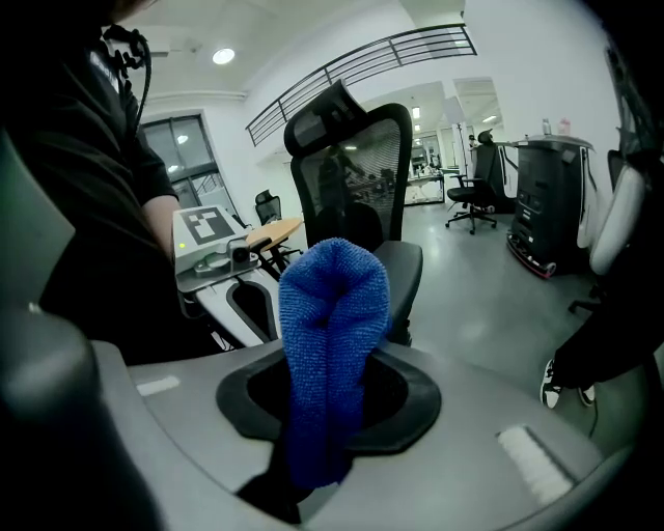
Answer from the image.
Guess how far the black chair backrest @ column 358, row 177 is from the lens.
(1) 21.1 cm
(2) 45.4 cm
-> 2
Is the blue cloth @ column 332, row 343 less than 15 cm from the camera?
(1) No
(2) Yes
-> 2
depth check: pixel column 470, row 306 beyond pixel column 458, row 270?
(1) Yes
(2) No
-> 2
Pixel column 419, row 188 nearer to the lens than pixel column 460, row 218?
(1) No
(2) Yes
-> 1
Quick sanity check: pixel column 390, row 170 more than 90 cm out from the camera?
(1) No
(2) Yes
-> 1
